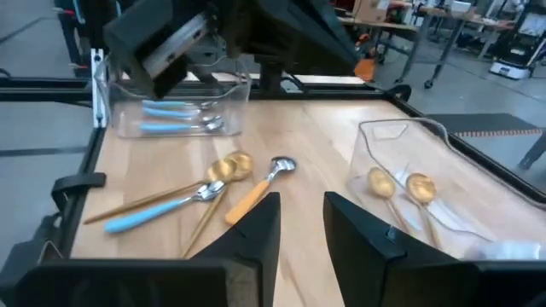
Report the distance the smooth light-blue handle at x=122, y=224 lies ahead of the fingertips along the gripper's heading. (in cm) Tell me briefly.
Still 17.8 centimetres.
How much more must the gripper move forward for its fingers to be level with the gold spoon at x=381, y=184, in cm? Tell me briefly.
Looks like 30.7 centimetres.
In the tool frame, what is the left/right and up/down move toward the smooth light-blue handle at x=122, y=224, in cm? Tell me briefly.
Roughly 19.1 centimetres left and 13.7 centimetres down.
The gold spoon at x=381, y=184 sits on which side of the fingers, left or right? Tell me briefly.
Right, as far as I can tell.
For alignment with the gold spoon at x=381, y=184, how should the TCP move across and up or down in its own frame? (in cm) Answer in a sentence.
Go 16.3 centimetres right and 14.9 centimetres down.
